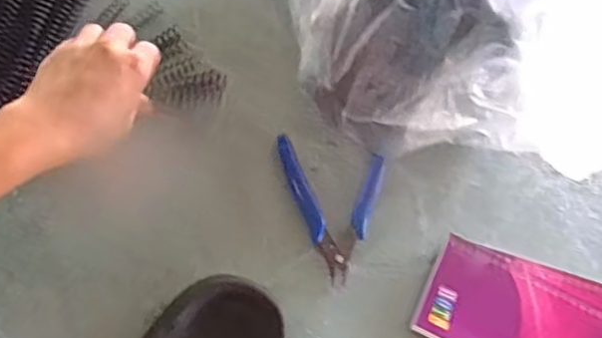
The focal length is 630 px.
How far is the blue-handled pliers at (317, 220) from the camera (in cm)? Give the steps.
Opposite edges: (278, 135), (342, 280)
Actual span parallel to the image plane ~ 11.6 cm
Span in the image = sqrt((342 - 278)**2 + (280 - 135)**2) = 158 px
Distance from the camera = focal length * actual span / span in the image = 630 * 11.6 / 158 = 46.3 cm
